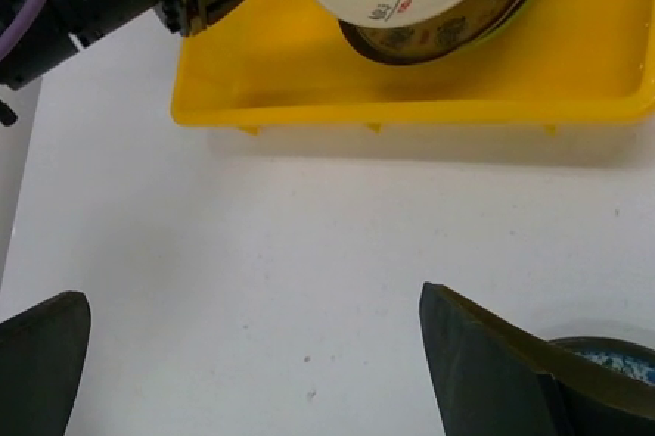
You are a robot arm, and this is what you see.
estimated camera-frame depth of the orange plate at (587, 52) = 35 cm
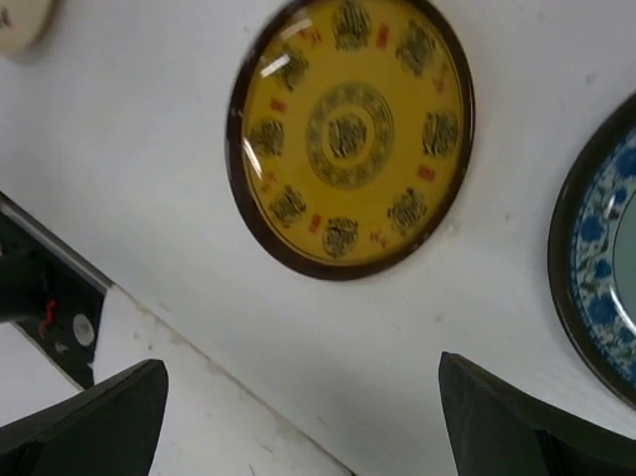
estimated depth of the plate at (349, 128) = 26 cm
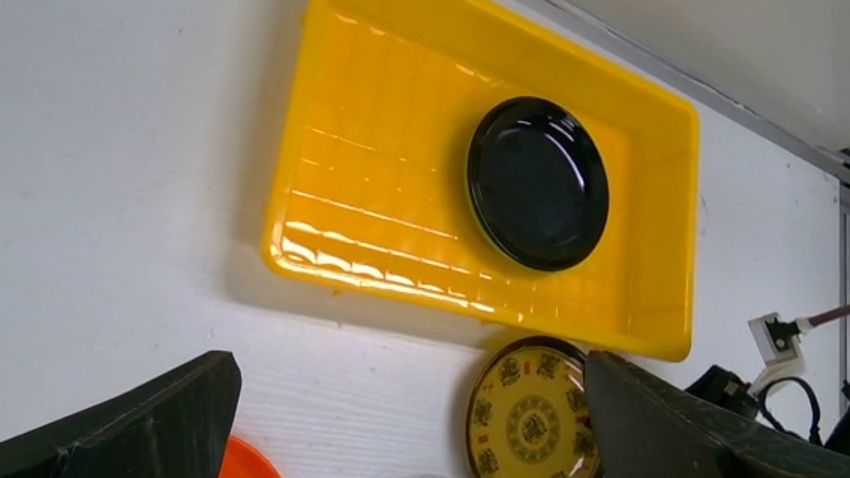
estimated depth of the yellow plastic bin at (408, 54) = 47 cm
